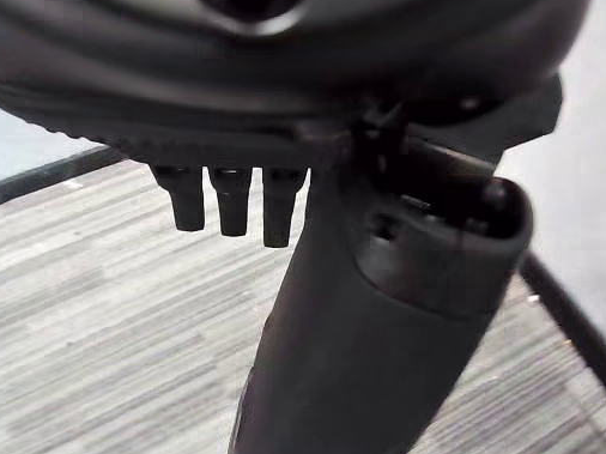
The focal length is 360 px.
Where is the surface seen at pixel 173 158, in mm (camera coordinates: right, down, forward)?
(-31, -16, 84)

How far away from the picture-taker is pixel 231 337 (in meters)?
0.612

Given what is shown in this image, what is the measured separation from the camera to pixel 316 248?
69mm

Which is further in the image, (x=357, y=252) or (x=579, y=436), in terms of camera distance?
(x=579, y=436)

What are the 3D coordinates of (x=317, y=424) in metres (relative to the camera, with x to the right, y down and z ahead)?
(0.004, 0.054, 0.097)

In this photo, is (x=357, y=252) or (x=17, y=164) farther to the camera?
(x=17, y=164)

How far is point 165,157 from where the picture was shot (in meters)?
0.085

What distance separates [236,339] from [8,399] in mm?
376

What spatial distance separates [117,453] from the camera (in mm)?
516

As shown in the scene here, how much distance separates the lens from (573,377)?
0.638 meters

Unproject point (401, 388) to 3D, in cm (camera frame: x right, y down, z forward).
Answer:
(2.3, 3.7, 8.4)

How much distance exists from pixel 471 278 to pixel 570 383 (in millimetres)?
764

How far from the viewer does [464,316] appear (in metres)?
0.058

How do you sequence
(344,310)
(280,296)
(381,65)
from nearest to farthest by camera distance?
(381,65)
(344,310)
(280,296)

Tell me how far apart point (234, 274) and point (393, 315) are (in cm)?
62.6

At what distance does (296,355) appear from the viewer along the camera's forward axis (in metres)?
0.079

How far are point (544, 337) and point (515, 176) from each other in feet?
0.949

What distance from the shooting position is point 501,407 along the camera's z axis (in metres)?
0.604

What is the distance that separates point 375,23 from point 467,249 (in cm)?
3.2

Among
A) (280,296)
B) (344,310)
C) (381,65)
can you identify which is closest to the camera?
(381,65)

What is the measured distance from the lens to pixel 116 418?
53.7 cm

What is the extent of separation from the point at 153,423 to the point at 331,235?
61.5cm
